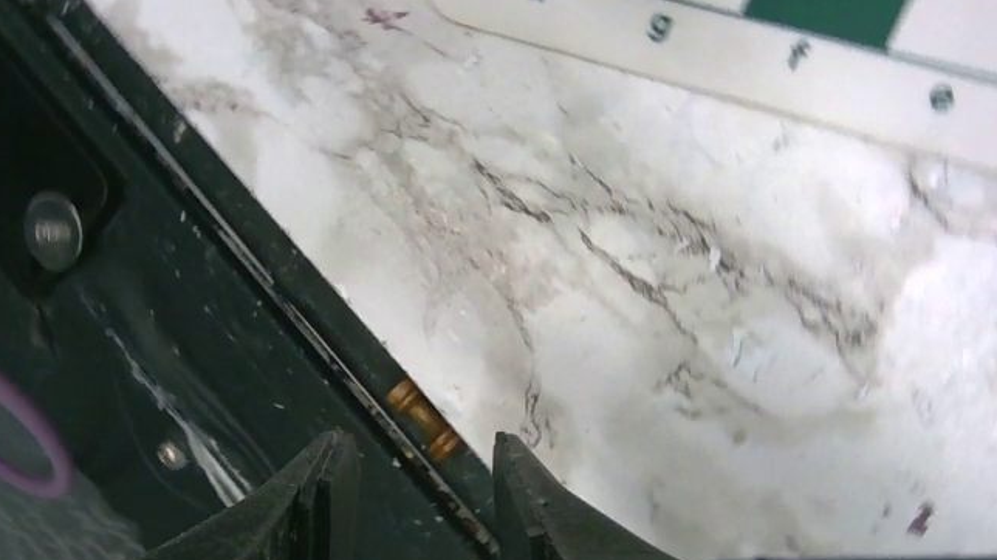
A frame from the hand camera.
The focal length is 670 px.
- jaw tips to the board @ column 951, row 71 forward along the tool axis: 3in
- lateral correction for the board: right
